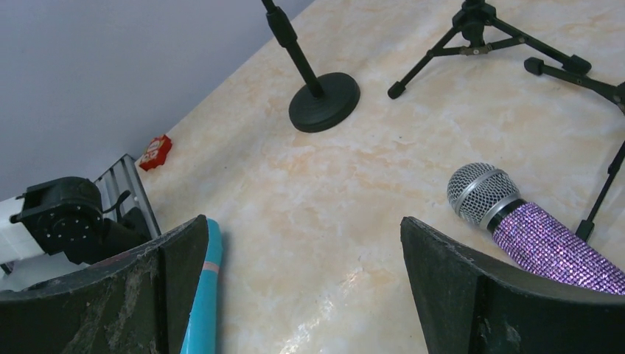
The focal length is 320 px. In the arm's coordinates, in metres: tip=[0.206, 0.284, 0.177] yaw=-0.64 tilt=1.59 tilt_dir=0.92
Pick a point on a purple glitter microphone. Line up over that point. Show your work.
Purple glitter microphone: at (550, 252)
Spot straight below the gripper: (394, 324)
Gap right in the image ~ 0.119 m
Gap up in the image ~ 0.018 m
Image right, in the arm's axes = (cos(yaw), sin(yaw)) = (cos(-0.64), sin(-0.64)) = (0.802, -0.597)
Image up, in the arm's axes = (-sin(yaw), cos(yaw)) = (0.597, 0.802)
Move = gap right * image right + gap up * image up = 0.119 * (0.802, -0.597) + 0.018 * (0.597, 0.802) = (0.106, -0.057) m
Goal = tip + move = (0.206, 0.284) + (0.106, -0.057) = (0.312, 0.227) m
Distance to move = sqrt(0.106**2 + (-0.057)**2) = 0.120 m
Lined up before the move (within 0.02 m)? 0.120 >= 0.02, so no
